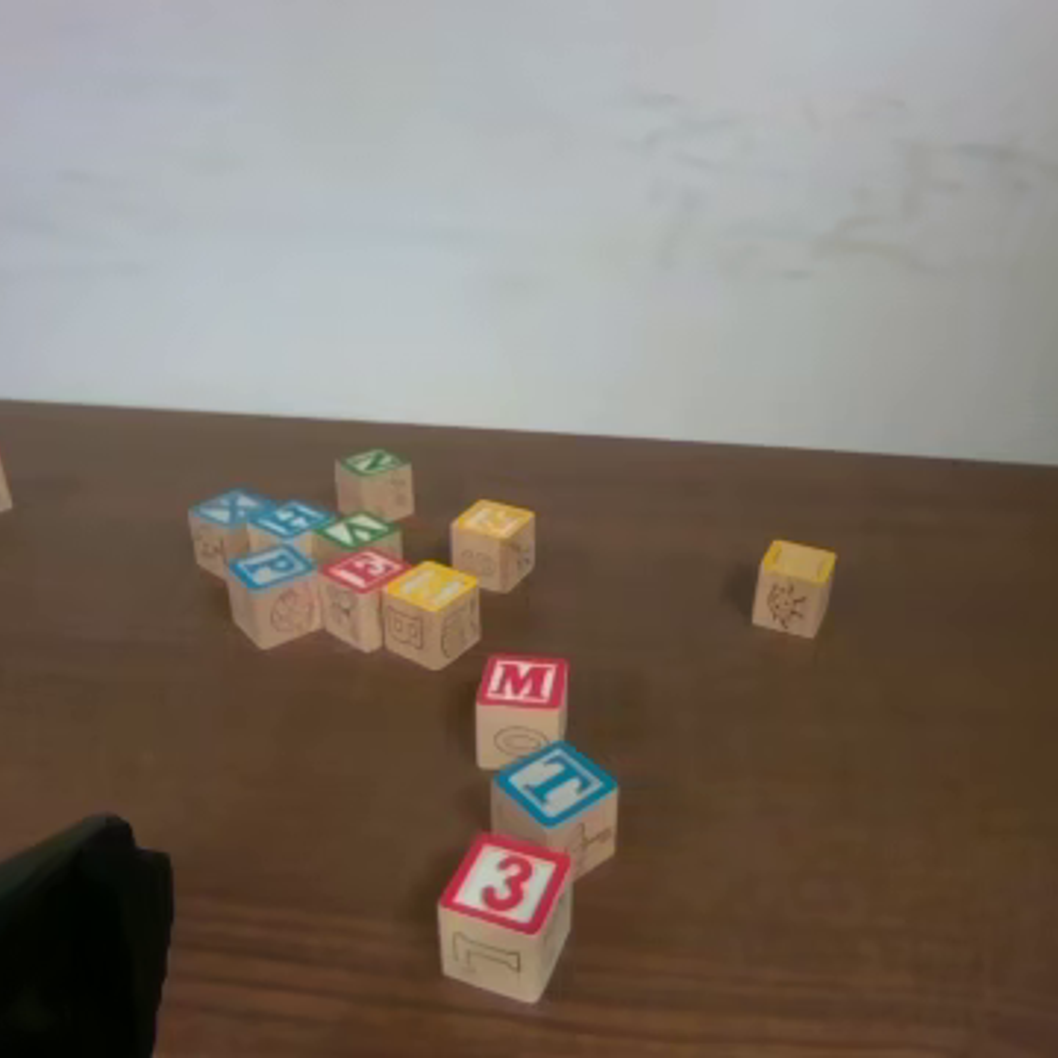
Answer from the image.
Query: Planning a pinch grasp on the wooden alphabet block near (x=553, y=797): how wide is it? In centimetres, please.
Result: ~4.3 centimeters
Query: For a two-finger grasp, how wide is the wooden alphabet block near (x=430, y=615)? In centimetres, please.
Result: ~3.9 centimeters
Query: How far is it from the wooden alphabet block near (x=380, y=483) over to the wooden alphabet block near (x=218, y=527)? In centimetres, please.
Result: ~8.9 centimeters
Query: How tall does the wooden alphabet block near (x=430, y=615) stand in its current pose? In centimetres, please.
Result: ~3.1 centimeters
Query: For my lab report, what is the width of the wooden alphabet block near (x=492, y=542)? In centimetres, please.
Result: ~3.8 centimeters
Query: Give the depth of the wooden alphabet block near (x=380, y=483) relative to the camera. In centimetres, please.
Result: ~50.6 centimeters
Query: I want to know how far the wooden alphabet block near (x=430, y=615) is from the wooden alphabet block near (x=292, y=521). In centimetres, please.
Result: ~10.2 centimeters
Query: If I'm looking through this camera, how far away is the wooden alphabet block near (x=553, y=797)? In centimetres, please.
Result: ~30.2 centimeters
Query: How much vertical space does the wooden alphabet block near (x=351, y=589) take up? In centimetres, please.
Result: ~3.2 centimeters
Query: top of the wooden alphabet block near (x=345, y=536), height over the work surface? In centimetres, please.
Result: ~3.1 centimeters
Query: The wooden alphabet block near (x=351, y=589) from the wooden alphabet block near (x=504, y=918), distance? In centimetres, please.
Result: ~18.3 centimeters
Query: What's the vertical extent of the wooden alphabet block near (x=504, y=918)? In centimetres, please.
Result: ~3.1 centimeters
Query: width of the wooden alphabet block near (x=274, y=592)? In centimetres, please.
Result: ~3.6 centimeters
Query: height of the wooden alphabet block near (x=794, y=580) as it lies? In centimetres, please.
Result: ~3.2 centimeters
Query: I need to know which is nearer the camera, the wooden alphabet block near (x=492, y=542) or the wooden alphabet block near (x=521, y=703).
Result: the wooden alphabet block near (x=521, y=703)
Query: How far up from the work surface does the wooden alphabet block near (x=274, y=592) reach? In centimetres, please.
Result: ~3.2 centimeters
